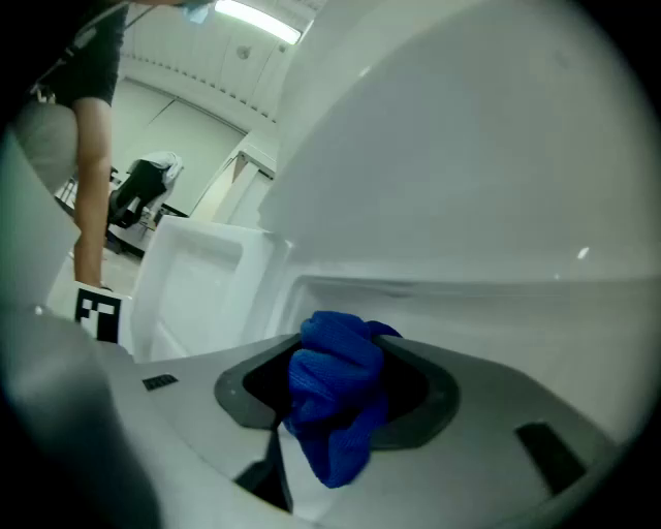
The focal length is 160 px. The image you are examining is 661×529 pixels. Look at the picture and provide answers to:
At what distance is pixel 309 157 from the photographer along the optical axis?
0.166 feet

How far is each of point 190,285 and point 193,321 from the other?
0.178ft

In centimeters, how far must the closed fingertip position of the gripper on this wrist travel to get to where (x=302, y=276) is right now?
4.5

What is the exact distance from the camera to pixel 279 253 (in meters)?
0.133

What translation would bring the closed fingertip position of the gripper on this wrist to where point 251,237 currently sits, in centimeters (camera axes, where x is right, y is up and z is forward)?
(-6.8, 7.6, 2.8)

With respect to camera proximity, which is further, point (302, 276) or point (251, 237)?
point (251, 237)

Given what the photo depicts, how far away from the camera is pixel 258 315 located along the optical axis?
11.5 cm

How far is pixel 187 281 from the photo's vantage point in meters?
0.182

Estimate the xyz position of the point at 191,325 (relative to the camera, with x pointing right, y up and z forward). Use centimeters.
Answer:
(-18.5, -8.5, 15.5)

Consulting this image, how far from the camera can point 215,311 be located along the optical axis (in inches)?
6.24

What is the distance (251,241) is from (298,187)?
0.293 ft

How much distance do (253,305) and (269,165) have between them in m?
0.621

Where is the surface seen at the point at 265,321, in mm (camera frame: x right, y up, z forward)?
(-52, -48, 114)

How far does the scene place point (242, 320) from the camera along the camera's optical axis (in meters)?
0.111

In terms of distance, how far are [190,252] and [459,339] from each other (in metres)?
0.384

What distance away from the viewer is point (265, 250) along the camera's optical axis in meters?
0.130

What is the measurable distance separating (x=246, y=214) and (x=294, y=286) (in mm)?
532

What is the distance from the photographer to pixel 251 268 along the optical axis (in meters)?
0.125

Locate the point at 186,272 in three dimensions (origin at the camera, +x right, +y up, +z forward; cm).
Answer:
(-22.5, -1.7, 18.8)

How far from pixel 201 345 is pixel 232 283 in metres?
0.112

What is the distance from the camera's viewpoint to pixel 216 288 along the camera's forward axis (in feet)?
0.555
